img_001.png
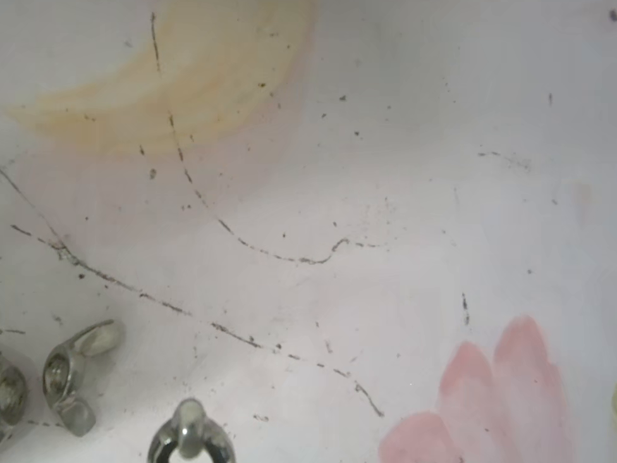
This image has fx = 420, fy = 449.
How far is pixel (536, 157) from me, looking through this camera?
9.1 in
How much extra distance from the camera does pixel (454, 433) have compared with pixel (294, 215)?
1.3 in
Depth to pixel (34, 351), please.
4.3 in
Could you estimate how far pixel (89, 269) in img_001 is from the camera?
4.8 in
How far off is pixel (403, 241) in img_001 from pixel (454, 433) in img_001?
3.1 in
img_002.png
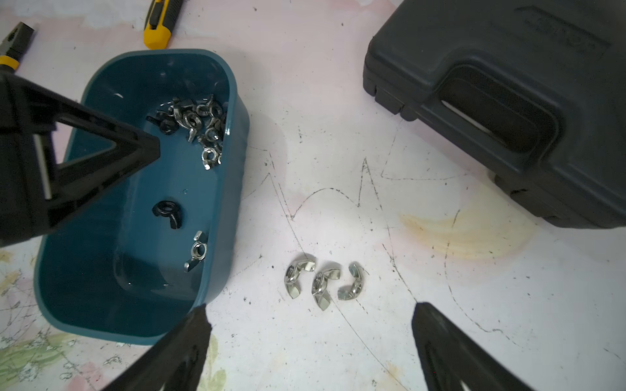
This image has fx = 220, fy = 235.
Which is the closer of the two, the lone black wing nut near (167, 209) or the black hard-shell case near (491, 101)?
the black hard-shell case
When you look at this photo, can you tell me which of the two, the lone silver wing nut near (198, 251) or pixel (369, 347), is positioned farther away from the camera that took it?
the lone silver wing nut near (198, 251)
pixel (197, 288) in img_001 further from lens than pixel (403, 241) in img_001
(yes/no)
no
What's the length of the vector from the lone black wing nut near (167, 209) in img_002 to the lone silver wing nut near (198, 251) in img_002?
2.3 in
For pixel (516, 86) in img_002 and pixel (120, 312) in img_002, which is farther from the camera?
pixel (120, 312) in img_002
